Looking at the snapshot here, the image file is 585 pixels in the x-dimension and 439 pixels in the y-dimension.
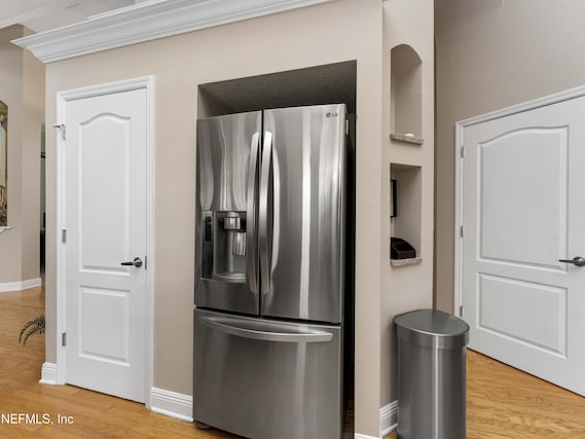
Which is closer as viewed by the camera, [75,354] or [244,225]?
[244,225]

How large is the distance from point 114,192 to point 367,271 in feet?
5.94

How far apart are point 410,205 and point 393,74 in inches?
35.4

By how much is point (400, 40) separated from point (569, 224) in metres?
1.85

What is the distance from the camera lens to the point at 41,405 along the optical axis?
7.88 feet

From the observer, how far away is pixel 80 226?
103 inches

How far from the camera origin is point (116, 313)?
253cm

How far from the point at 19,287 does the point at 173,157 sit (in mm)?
5252

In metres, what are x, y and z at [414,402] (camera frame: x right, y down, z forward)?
(0.65, 0.97, 1.92)

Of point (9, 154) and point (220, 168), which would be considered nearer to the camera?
point (220, 168)

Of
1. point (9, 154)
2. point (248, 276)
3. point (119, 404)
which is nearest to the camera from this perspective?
point (248, 276)

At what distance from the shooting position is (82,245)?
8.61 ft

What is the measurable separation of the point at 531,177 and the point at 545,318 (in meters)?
1.11

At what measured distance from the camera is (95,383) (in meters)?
2.59

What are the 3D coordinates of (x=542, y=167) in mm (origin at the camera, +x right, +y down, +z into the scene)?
(1949, -410, 2833)

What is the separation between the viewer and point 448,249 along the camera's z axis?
3.64 m

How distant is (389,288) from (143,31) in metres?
2.27

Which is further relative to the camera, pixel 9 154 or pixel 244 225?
pixel 9 154

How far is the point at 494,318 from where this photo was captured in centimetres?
323

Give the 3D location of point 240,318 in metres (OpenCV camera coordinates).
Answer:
(-0.31, 0.57, 2.09)

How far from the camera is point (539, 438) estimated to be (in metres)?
2.10

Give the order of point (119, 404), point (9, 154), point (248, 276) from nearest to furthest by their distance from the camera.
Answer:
point (248, 276) < point (119, 404) < point (9, 154)

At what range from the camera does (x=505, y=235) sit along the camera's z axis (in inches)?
123
